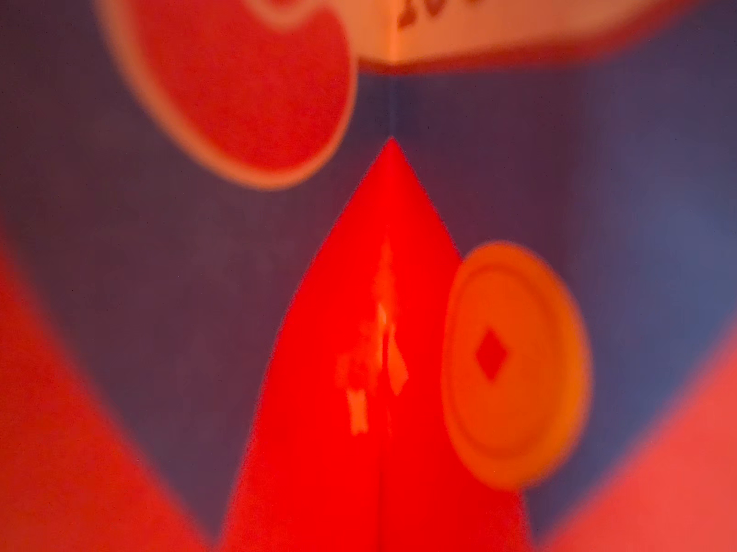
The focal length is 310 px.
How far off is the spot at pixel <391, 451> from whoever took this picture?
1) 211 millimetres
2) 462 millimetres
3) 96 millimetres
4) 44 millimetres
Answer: 3) 96 millimetres
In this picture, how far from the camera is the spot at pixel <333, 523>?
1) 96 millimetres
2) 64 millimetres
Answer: 2) 64 millimetres
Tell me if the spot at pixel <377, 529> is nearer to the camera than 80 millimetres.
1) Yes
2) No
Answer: 1) Yes
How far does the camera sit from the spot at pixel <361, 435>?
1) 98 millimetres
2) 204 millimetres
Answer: 1) 98 millimetres
